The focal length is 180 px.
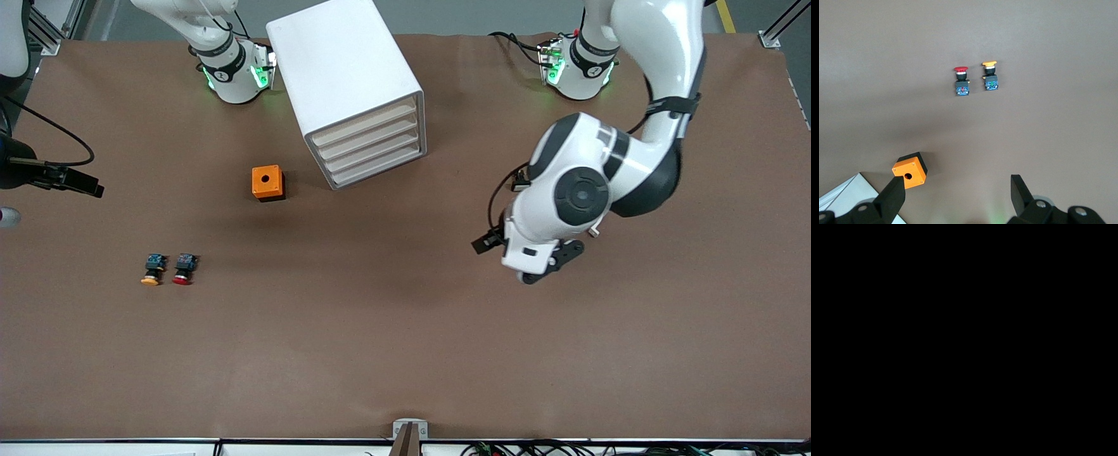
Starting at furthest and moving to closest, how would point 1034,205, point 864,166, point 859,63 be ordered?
point 864,166 → point 859,63 → point 1034,205

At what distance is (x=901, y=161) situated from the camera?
547mm

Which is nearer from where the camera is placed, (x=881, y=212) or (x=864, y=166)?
(x=881, y=212)

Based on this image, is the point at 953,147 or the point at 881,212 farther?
the point at 953,147

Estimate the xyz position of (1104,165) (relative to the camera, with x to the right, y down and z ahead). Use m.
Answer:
(0.464, 0.183, 0.616)

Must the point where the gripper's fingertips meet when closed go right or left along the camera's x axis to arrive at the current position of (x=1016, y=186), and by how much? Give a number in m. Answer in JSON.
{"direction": "right", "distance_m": 0.045}

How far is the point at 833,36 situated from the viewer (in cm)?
47.1

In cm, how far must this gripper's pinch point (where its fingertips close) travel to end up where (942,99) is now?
38.6

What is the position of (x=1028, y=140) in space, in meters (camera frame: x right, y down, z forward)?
(0.187, 0.090, 0.577)

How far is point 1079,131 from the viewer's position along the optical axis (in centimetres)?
57.7

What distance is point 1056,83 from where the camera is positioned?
53.1cm

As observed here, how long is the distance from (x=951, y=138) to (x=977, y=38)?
0.995 feet

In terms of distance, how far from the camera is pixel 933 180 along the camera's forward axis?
0.602 meters

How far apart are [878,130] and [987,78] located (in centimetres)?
36.0

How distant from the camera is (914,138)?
1.833ft

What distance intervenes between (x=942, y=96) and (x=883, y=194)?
423mm

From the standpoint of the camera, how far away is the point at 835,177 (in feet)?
1.912

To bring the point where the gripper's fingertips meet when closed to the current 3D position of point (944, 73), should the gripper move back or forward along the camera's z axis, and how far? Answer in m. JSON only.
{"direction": "forward", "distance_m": 0.347}

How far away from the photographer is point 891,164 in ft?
1.901

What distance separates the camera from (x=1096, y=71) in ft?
1.727

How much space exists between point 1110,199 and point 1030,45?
63.4 centimetres

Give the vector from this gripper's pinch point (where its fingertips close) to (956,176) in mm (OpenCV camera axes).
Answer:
(-31, 154, 438)

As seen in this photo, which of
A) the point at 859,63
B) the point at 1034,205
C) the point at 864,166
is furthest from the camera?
the point at 864,166

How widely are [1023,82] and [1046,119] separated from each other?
140mm

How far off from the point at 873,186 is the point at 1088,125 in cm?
73.2

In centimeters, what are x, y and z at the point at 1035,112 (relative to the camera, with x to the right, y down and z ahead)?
(20.3, -0.3, 55.2)
